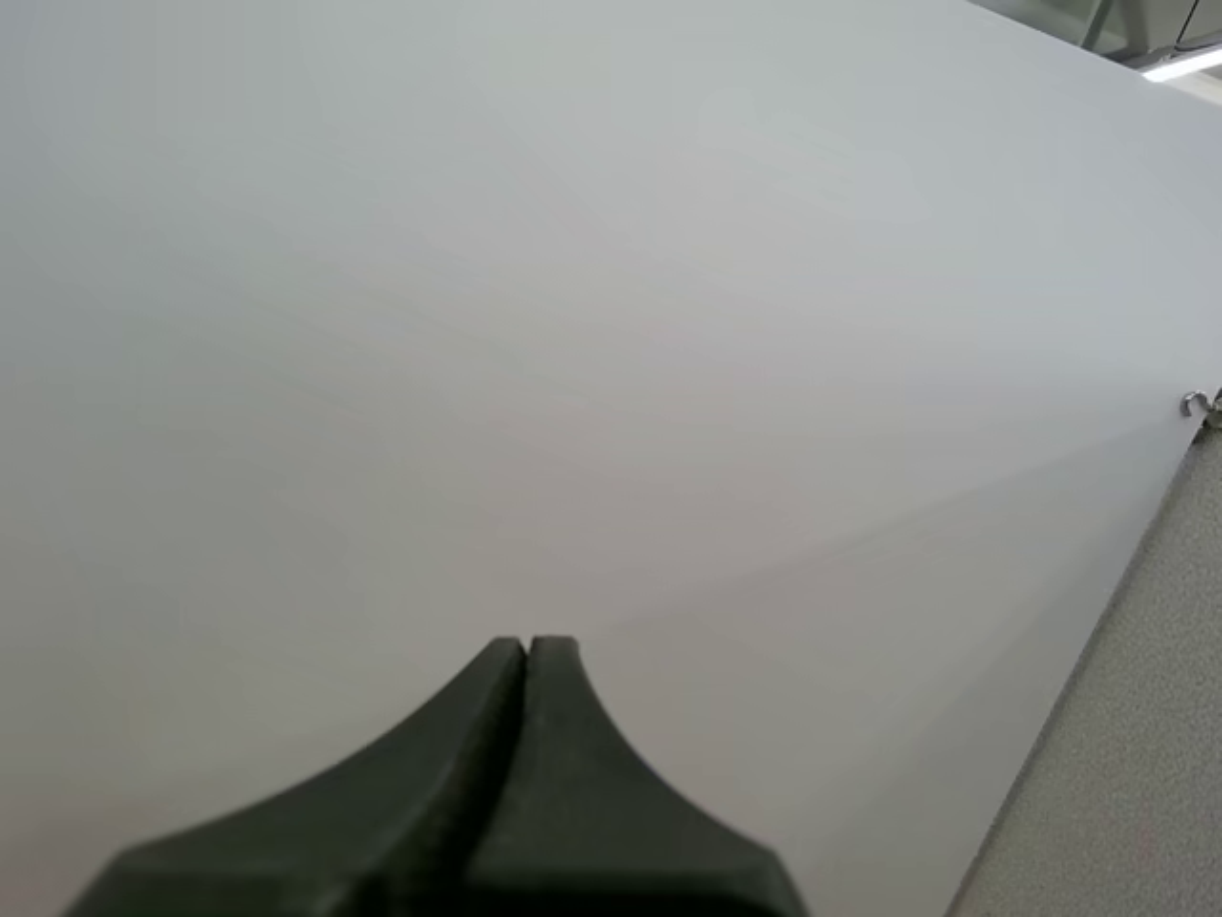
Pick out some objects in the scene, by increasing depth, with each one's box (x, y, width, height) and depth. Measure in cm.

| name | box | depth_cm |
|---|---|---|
| white board | [0, 0, 1222, 917] | 43.4 |
| gray partition panel | [951, 434, 271, 483] | 46.7 |

